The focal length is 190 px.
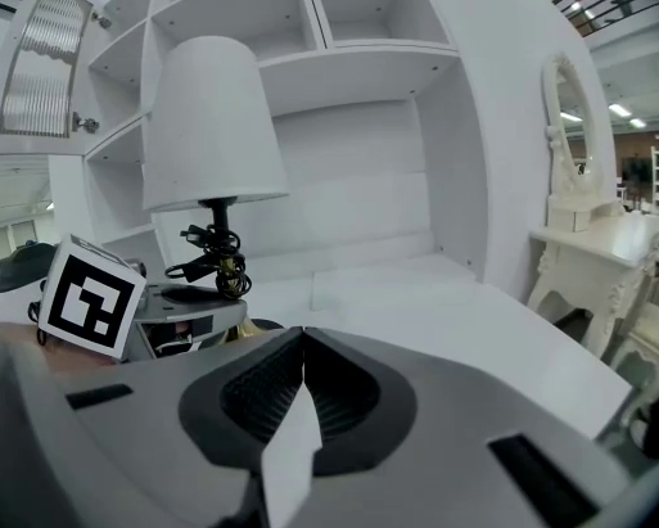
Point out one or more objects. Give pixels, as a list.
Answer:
- lamp shade [211, 126]
- mirror [576, 135]

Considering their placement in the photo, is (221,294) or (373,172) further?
(373,172)

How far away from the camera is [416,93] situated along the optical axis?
41.0cm

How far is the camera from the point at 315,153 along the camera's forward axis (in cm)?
51.6

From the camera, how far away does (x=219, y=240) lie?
184mm

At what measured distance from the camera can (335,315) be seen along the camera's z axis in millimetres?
394

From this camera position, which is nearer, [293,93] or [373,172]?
[293,93]

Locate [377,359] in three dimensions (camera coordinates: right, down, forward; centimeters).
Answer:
(2.0, 4.0, 7.8)

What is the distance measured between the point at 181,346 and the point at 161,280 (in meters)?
0.616

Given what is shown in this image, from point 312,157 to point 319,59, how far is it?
0.941 feet

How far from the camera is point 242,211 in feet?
1.891

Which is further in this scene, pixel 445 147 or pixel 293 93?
pixel 445 147

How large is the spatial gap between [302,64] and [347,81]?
134mm

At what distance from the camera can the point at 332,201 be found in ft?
1.871

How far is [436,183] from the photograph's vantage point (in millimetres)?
509

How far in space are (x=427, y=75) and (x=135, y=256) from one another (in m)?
0.956

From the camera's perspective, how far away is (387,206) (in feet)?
1.893

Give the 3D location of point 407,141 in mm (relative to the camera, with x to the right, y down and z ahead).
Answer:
(247, -359, 506)
